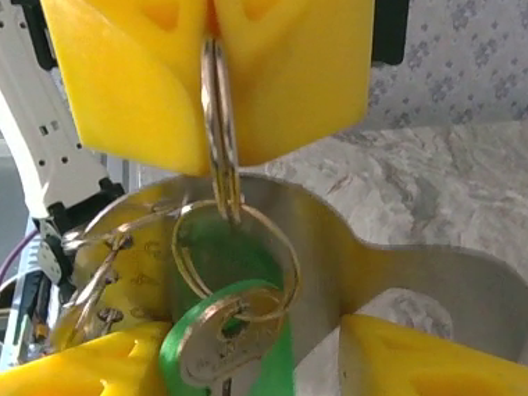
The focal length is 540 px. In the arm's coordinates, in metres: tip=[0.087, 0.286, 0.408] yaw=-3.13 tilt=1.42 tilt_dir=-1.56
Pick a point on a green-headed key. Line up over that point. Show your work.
Green-headed key: pixel (223, 368)
Where the gripper would land: (258, 345)
Gap right in the picture ≈ -0.006 m
Gap up in the picture ≈ -0.008 m
Picture right, in the arm's axes = (cos(yaw), sin(yaw)) = (cos(-3.13), sin(-3.13)) = (-1.000, -0.012)
Picture up, in the arm's axes = (-sin(yaw), cos(yaw)) = (0.012, -1.000)
Move = gap right · picture right + gap up · picture up = -0.006 · (-1.000, -0.012) + (-0.008) · (0.012, -1.000) = (0.006, 0.008) m
Goal = tip + move = (0.087, 0.286) + (0.006, 0.008) = (0.093, 0.294) m
Length of the move = √(0.006² + 0.008²) = 0.010 m
Lined up to begin with (within 0.02 m)? 0.010 < 0.02, so yes
